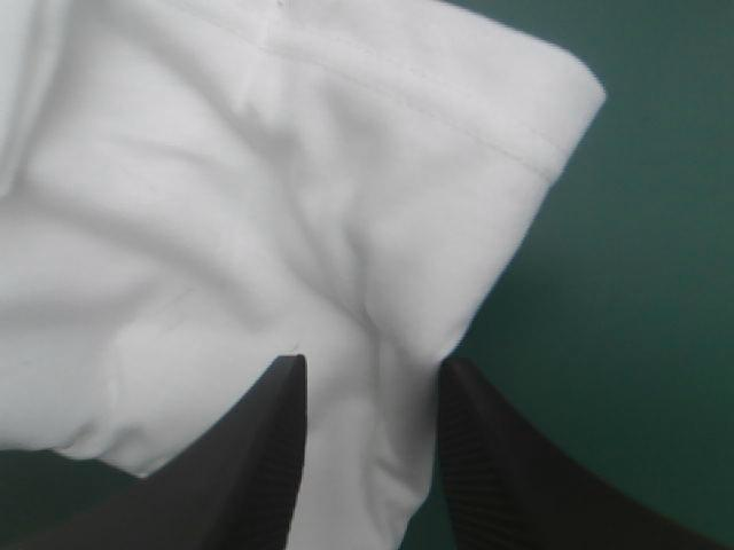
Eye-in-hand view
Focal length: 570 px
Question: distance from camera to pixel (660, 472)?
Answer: ~18.1 centimetres.

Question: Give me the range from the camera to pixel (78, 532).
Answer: ~6.1 centimetres.

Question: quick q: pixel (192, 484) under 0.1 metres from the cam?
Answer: Yes.

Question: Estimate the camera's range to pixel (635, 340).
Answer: ~17.8 centimetres.

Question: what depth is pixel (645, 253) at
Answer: ~17.5 centimetres.

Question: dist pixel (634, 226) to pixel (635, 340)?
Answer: ~3.6 centimetres.

